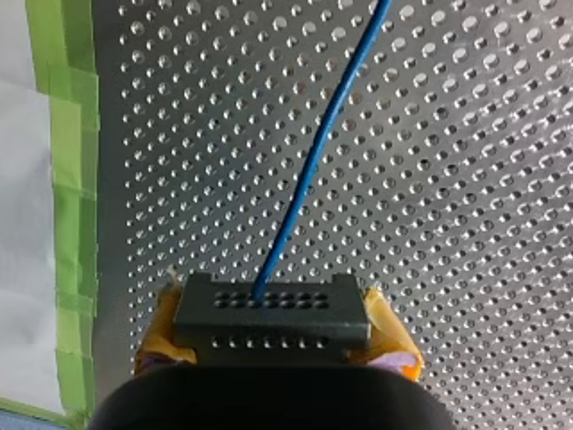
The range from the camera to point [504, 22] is 34.7 centimeters.
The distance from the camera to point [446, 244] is 44.0 centimeters.
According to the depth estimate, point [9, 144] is 45.5 centimeters from the camera.
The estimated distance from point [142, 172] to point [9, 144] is 11.9 centimeters.
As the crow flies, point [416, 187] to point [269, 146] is 11.7 centimeters.
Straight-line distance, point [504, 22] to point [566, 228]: 16.6 centimeters.
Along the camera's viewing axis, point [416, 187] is 42.0 centimeters out.
